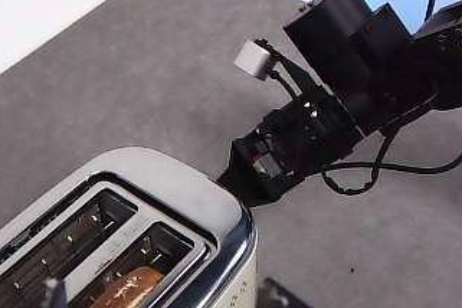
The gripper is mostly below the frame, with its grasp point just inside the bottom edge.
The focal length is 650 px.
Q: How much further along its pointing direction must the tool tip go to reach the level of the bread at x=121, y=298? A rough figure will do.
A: roughly 0.25m
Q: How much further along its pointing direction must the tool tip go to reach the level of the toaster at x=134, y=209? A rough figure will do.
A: roughly 0.32m
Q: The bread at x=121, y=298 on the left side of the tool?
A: yes
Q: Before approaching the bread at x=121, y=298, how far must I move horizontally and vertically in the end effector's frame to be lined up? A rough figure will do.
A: left: 0.03m, then down: 0.15m
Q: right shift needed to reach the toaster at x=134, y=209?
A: no
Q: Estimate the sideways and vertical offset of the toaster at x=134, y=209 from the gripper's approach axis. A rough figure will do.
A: left: 0.02m, then down: 0.12m
